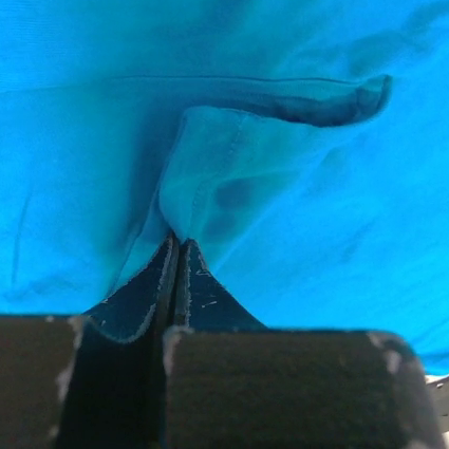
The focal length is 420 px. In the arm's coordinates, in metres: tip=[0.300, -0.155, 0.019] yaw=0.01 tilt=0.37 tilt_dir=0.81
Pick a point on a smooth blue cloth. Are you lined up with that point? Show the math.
Smooth blue cloth: at (75, 100)
Spot straight below the gripper: (179, 238)
Gap right in the picture ≈ -0.028 m
Gap up in the picture ≈ 0.057 m
Picture right, in the arm's axes = (cos(yaw), sin(yaw)) = (cos(0.01), sin(0.01)) = (1.000, 0.010)
Picture up, in the arm's axes = (-sin(yaw), cos(yaw)) = (-0.010, 1.000)
Move = gap right × picture right + gap up × picture up = -0.028 × (1.000, 0.010) + 0.057 × (-0.010, 1.000) = (-0.029, 0.057) m
New position = tip + move = (0.300, -0.155) + (-0.029, 0.057) = (0.271, -0.098) m
Length of the move = √((-0.029)² + 0.057²) = 0.064 m
Lined up (within 0.02 m)? 0.064 ≥ 0.02, so no
